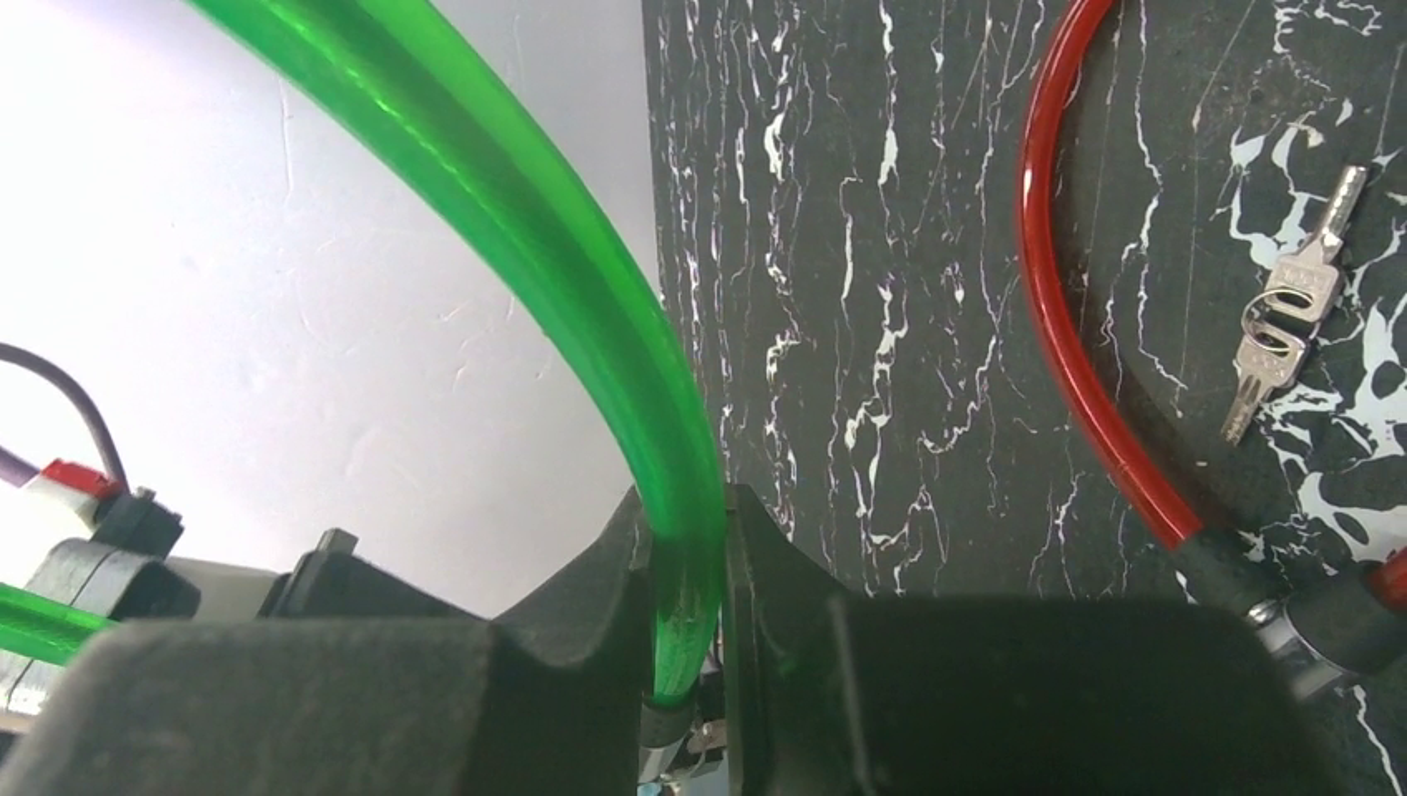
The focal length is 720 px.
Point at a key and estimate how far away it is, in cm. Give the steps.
Location: (1273, 349)
Edge pixels: (1231, 441), (1281, 331)
Span in pixels = √((1281 - 1231)² + (441 - 331)²) = 121 px
True span ≈ 3.8 cm
Depth = focal length × true span / span in pixels = 720 × 3.8 / 121 = 22.6 cm
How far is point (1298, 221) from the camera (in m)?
0.200
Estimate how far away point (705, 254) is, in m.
0.609
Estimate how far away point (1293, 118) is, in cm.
19.7
